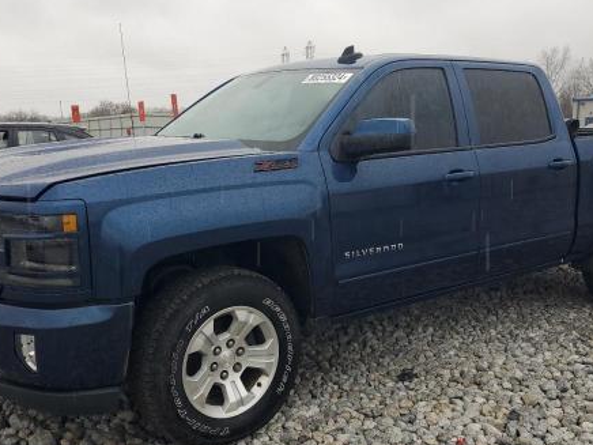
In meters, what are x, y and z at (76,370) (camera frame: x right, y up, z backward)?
(-0.91, -0.62, -2.67)

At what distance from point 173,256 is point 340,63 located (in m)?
1.71

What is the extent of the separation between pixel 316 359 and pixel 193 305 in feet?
4.92

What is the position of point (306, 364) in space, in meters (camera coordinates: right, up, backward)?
(0.07, -0.91, -4.07)

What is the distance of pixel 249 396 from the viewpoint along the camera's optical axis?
3.10m

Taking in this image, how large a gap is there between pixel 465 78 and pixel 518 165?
2.18ft

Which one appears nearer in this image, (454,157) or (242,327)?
(242,327)

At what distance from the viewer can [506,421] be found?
3.25 m

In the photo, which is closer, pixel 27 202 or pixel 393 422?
pixel 27 202

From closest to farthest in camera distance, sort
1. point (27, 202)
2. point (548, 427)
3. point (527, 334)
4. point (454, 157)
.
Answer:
point (27, 202)
point (548, 427)
point (454, 157)
point (527, 334)

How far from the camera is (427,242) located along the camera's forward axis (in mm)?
3677

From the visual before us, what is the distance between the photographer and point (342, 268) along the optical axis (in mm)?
3361

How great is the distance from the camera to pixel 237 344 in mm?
3048

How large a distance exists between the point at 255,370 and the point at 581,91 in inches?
3217

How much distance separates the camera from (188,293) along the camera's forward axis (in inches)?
113

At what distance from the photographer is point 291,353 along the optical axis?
319cm

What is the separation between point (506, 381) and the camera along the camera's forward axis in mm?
3721

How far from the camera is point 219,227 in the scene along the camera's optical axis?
288 cm

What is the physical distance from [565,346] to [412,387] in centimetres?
129

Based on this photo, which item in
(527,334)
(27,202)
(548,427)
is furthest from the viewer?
(527,334)

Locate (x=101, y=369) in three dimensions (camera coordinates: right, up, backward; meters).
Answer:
(-0.82, -0.62, -2.71)

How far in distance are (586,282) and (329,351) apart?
2.31 meters

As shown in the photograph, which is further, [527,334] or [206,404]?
[527,334]
